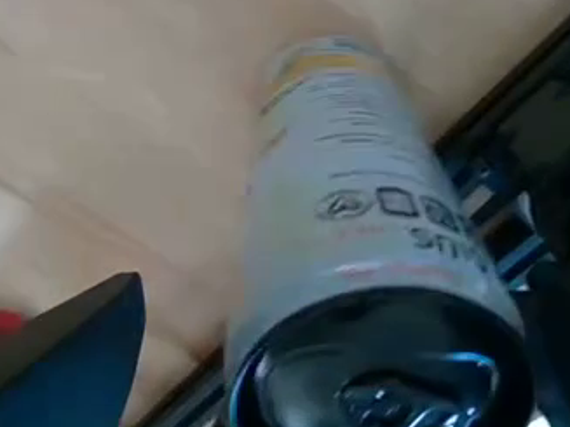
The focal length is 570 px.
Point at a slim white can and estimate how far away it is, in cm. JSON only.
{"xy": [373, 307], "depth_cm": 9.2}
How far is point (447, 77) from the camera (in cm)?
22.8
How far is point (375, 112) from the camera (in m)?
0.155
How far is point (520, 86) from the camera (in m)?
0.219
